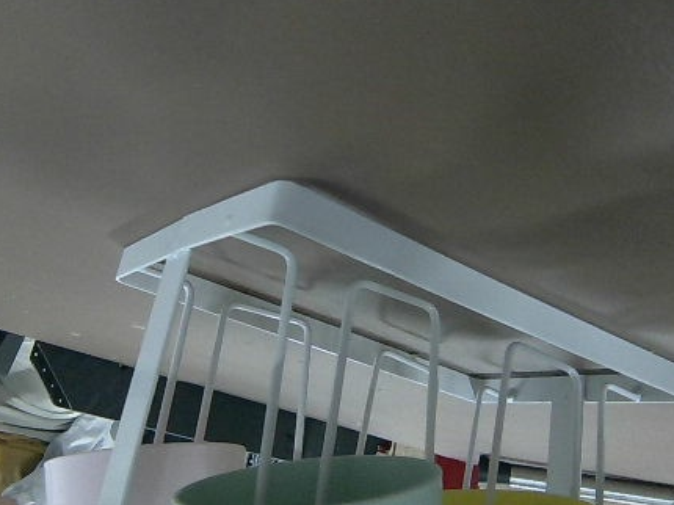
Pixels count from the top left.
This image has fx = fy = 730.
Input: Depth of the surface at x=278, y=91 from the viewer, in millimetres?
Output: ~170 millimetres
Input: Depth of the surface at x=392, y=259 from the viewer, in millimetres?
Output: ~231 millimetres
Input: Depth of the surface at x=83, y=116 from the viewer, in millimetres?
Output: ~201 millimetres
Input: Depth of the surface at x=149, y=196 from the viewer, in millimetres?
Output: ~249 millimetres
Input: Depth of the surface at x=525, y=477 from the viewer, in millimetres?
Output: ~791 millimetres
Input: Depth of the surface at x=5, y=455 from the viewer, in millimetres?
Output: ~1487 millimetres
